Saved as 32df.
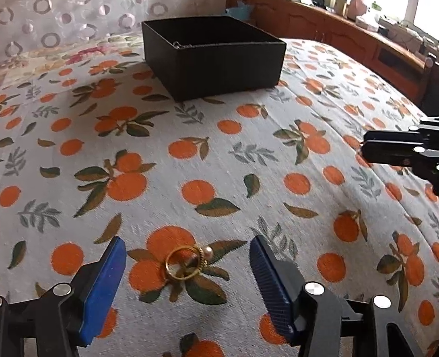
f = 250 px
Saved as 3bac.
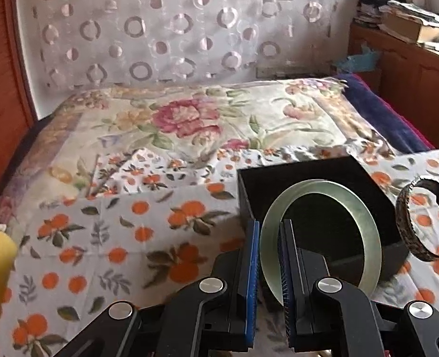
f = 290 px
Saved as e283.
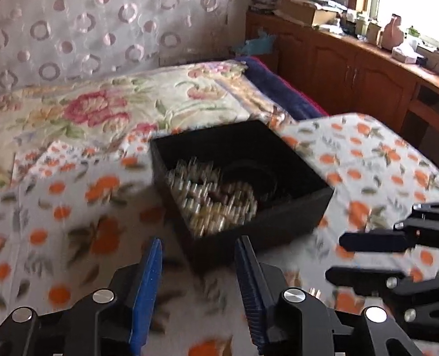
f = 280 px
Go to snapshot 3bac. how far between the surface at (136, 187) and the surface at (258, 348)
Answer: About 58.9cm
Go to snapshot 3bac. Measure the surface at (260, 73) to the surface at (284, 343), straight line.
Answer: About 209.6cm
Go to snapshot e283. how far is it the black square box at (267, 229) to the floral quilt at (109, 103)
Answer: About 98.5cm
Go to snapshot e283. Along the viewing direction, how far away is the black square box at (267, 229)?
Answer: About 20.8cm
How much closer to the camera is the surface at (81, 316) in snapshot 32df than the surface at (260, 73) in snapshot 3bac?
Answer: 201.1cm
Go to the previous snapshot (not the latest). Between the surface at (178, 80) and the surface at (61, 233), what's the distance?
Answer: About 188.5cm
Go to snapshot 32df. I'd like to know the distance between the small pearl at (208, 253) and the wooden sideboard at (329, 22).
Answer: About 162.6cm
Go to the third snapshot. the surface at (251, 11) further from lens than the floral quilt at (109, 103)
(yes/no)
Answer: Yes
